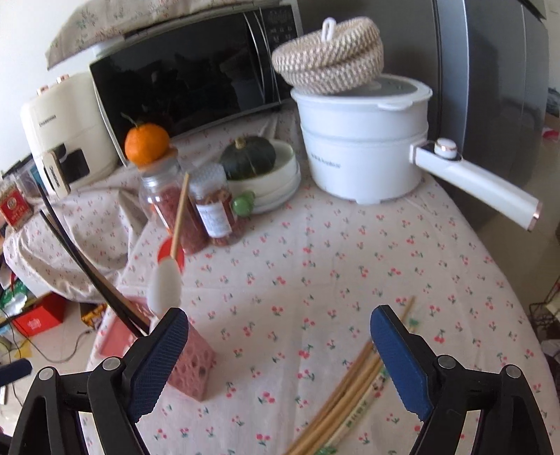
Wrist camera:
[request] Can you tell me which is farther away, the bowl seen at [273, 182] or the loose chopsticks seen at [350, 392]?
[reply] The bowl
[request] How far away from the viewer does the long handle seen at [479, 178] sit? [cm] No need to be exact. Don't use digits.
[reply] Twenty-six centimetres
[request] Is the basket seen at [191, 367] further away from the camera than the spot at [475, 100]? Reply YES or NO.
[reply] NO
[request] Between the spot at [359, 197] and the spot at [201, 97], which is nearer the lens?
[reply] The spot at [359, 197]
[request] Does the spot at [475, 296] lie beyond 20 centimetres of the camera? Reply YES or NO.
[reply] YES
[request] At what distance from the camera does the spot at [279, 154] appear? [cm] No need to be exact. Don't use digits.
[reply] Forty-five centimetres
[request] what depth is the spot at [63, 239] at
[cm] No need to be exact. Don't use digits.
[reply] Seventeen centimetres
